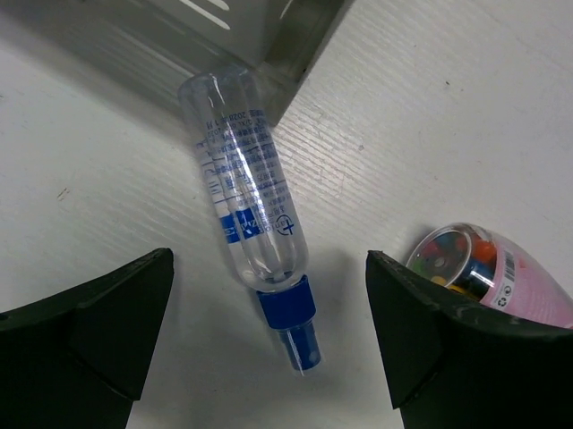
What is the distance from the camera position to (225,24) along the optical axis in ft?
0.522

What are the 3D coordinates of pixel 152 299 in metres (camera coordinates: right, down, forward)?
(-0.046, 0.030, 0.128)

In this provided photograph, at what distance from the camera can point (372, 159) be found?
6.73 inches

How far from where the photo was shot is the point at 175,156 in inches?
6.31

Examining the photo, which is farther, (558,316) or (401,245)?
(401,245)

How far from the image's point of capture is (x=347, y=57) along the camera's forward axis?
16.6cm

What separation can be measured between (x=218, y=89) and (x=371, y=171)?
8.1 centimetres

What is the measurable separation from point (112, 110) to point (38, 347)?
11.8 centimetres

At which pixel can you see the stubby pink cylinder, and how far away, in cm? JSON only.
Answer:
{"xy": [488, 273], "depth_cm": 13.3}

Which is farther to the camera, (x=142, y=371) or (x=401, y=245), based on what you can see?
(x=401, y=245)

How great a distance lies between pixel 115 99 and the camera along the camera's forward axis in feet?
0.511

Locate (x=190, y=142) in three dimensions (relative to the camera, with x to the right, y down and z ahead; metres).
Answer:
(-0.041, -0.035, 0.161)

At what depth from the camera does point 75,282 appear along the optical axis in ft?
0.520

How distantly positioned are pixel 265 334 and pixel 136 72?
13.5 cm

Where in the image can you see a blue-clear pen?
(253, 207)

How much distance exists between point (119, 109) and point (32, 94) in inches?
1.46

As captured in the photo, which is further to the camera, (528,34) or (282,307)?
(528,34)

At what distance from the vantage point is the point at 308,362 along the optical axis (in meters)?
0.152

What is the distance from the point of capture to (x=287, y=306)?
0.479ft
